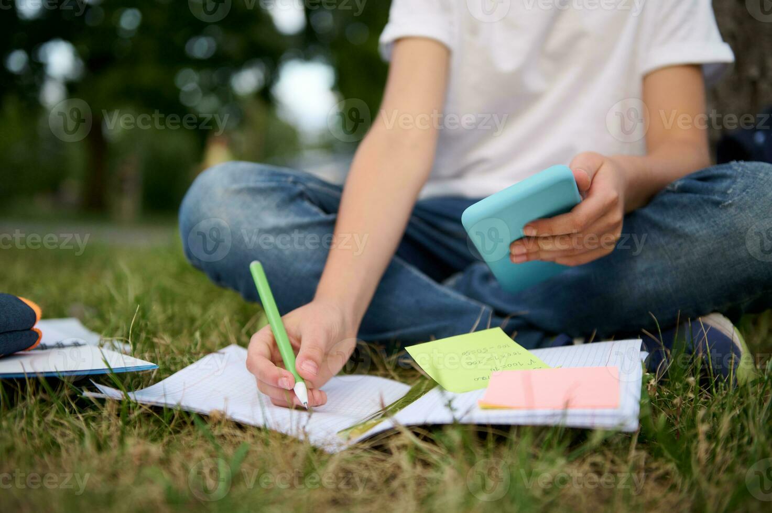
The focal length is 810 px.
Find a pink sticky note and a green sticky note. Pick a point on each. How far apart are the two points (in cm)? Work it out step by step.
Pink sticky note: pixel (553, 389), depth: about 46.8 cm
Green sticky note: pixel (473, 359), depth: about 54.2 cm
Difference across the image: about 3.9 cm
Depth difference = 54.2 - 46.8 = 7.4 cm
Straight-line distance = sqrt(difference across the image^2 + depth difference^2) = sqrt(3.9^2 + 7.4^2) = 8.4 cm
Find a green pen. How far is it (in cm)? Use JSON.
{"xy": [277, 328], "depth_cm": 51.4}
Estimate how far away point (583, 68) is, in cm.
72.1
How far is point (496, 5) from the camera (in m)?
0.729
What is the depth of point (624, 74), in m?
0.714
